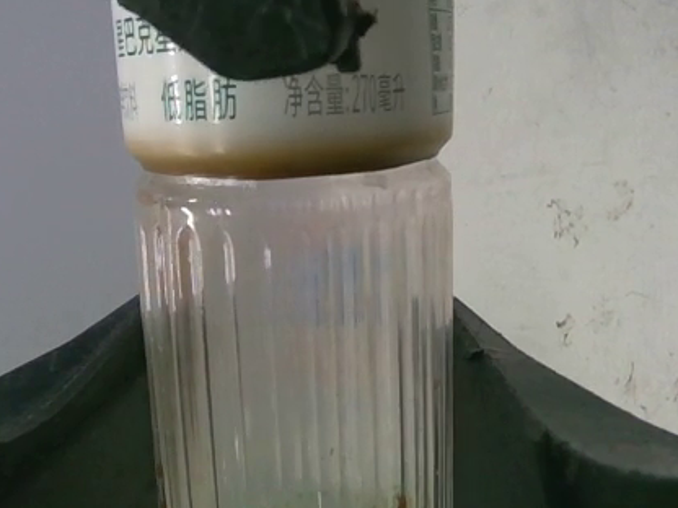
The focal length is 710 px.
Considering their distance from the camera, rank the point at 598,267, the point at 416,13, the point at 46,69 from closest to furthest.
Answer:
the point at 416,13 < the point at 598,267 < the point at 46,69

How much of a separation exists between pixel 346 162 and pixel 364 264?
0.017 m

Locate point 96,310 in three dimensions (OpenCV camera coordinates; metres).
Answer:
(-0.230, 0.053, 0.669)

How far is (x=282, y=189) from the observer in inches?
4.21

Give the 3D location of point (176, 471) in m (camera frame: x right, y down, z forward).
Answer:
(-0.028, 0.037, 0.121)

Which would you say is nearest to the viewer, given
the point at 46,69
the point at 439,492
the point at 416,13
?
the point at 416,13

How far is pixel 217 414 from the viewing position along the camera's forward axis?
11.6 cm

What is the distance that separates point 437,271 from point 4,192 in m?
0.602

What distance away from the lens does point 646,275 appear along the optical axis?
0.406 metres

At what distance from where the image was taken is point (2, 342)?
630 mm

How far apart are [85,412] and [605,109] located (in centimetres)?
40.8

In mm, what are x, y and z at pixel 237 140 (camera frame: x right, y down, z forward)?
(-15, -17, 104)

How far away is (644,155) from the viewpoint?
40.7 cm

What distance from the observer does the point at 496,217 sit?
20.63 inches

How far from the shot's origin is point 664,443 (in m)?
0.077

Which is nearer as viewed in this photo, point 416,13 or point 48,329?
point 416,13

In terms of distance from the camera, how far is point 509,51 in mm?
511

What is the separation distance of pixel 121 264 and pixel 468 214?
1.110 feet

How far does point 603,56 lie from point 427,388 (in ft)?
1.224

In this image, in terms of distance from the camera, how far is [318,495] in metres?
0.118

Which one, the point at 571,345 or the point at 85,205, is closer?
the point at 571,345

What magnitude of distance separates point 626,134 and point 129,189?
460mm

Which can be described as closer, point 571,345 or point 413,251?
point 413,251
